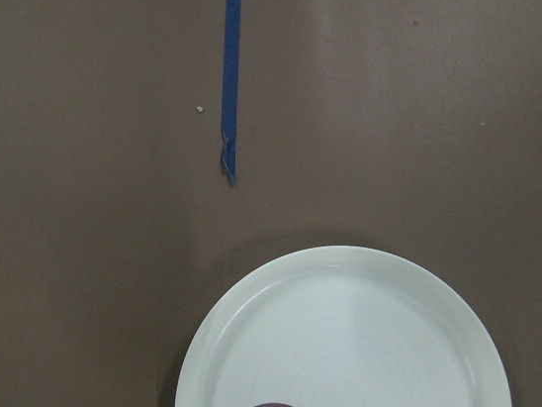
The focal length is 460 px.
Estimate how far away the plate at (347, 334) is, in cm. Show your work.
True size ≈ 17.4 cm
Edge pixels: (187, 354), (497, 354)
Apparent size = 497 - 187 = 310 px
Depth = focal length * true size / apparent size = 460 * 17.4 / 310 = 25.8 cm
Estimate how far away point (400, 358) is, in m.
0.265
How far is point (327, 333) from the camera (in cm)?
26.7
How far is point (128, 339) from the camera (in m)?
0.269
